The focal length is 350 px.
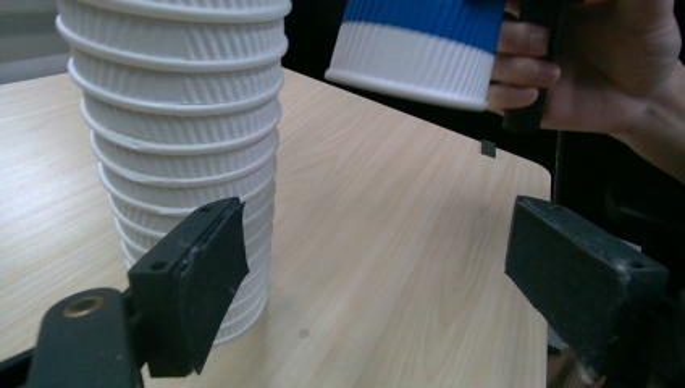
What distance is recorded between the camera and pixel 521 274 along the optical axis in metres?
0.087

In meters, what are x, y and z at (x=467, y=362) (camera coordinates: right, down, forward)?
(0.083, 0.111, 0.231)

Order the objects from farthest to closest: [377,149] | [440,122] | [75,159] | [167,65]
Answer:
[440,122], [377,149], [75,159], [167,65]

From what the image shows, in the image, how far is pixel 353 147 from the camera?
0.432 metres

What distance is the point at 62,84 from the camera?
426mm

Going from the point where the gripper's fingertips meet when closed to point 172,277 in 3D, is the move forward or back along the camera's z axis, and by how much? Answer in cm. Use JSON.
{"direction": "back", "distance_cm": 4.9}

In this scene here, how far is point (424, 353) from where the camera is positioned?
23.0cm

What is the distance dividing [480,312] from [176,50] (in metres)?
0.259

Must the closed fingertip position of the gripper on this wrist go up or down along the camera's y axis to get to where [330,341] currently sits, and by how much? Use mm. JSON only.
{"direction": "down", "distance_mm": 87}

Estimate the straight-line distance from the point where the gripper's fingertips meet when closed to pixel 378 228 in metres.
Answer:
0.211

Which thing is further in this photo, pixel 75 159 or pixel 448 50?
pixel 75 159

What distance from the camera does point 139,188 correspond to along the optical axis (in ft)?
0.446

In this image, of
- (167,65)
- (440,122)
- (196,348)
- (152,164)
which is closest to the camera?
(196,348)

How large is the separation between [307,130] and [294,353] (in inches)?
11.65

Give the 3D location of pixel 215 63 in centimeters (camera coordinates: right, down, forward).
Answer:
(-4.1, -4.2, 11.2)

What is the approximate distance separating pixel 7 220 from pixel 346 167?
290 mm

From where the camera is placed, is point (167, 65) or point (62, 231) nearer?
point (167, 65)

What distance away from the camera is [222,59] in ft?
0.373

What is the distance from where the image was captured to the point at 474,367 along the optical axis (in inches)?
8.97

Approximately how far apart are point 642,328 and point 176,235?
9.1cm

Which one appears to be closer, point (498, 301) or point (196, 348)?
point (196, 348)

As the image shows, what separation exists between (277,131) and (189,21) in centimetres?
6.6

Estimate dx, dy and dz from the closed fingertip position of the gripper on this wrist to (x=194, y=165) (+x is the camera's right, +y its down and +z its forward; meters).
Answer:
(-0.065, -0.018, 0.018)

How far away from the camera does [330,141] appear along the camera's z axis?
43.4 centimetres

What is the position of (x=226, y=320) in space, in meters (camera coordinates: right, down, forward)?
(-0.067, 0.073, 0.201)

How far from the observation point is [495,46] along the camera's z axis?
5.69 inches
